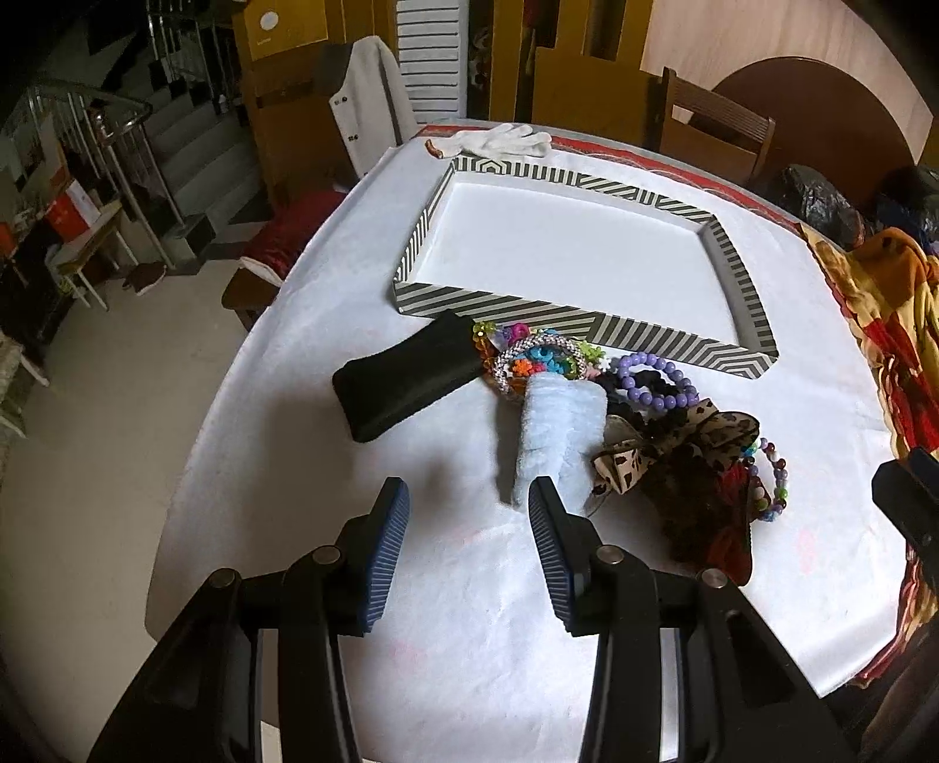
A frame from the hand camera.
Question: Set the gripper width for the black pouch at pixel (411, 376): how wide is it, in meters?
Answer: About 0.046 meters across.

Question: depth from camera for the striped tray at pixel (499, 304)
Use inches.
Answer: 9.8 inches or so.

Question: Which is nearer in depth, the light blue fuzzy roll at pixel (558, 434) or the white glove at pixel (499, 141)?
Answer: Closer: the light blue fuzzy roll

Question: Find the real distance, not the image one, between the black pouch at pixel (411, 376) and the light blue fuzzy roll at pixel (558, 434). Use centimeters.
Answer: Roughly 9.6 centimeters.

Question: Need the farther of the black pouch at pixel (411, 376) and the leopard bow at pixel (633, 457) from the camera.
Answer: The more distant is the black pouch.

